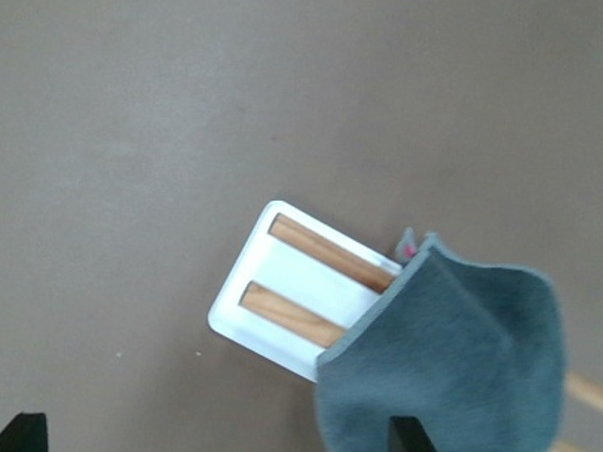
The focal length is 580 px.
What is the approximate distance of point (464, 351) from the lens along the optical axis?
0.994 feet

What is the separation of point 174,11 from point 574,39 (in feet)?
1.055

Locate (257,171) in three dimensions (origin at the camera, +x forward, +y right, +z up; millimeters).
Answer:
(421, -33, 40)

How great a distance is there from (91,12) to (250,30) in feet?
0.382

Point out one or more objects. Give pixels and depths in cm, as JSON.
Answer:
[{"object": "towel", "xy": [459, 379], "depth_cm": 30.0}]

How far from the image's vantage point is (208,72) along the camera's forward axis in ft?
1.367

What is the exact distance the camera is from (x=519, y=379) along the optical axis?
304 millimetres

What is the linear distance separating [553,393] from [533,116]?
24.0cm

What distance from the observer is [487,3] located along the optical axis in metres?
0.465

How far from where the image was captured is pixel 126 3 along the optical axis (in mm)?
407

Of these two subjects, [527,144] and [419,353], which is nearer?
[419,353]

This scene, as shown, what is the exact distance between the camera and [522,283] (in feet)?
1.070

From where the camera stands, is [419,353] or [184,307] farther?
[184,307]

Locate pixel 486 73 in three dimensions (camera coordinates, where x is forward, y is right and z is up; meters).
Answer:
(0.461, 0.145, 0.120)

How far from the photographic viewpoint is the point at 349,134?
43.6 cm

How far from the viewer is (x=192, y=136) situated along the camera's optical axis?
1.353ft

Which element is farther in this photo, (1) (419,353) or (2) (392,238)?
(2) (392,238)

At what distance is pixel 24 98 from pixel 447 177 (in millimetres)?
318
